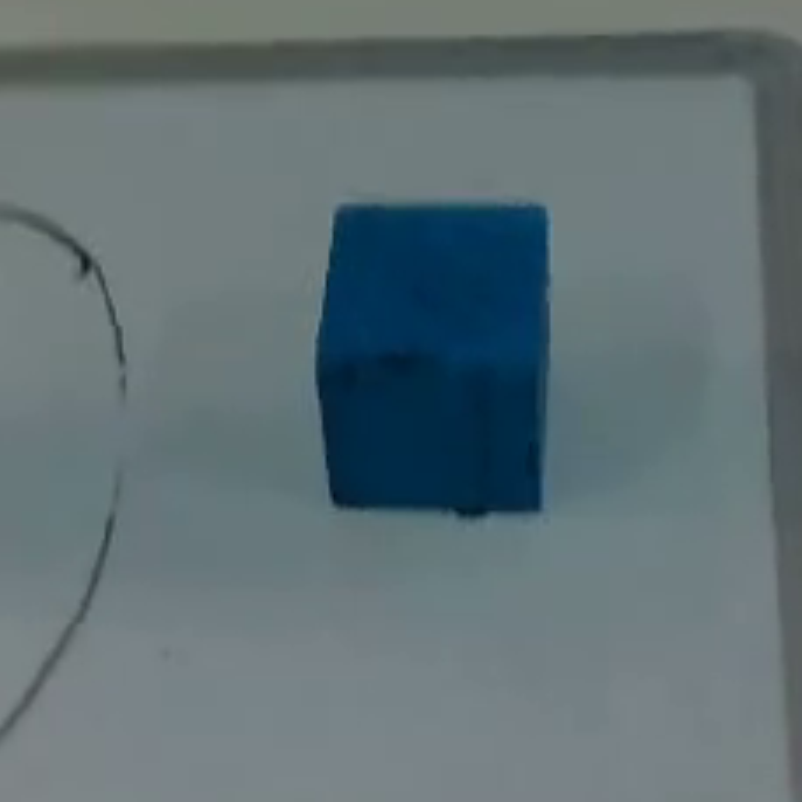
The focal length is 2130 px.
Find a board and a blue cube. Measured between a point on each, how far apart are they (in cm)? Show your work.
Board: pixel (558, 719), depth ~ 46.1 cm
Blue cube: pixel (436, 299), depth ~ 47.4 cm
Offset in the image plane ~ 9.5 cm
Depth offset = 47.4 - 46.1 = 1.3 cm
Total distance = sqrt(offset in the image plane**2 + depth offset**2) = sqrt(9.5**2 + 1.3**2) = 9.6 cm
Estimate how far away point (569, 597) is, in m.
0.482
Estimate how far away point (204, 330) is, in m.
0.550
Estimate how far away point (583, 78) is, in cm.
60.0
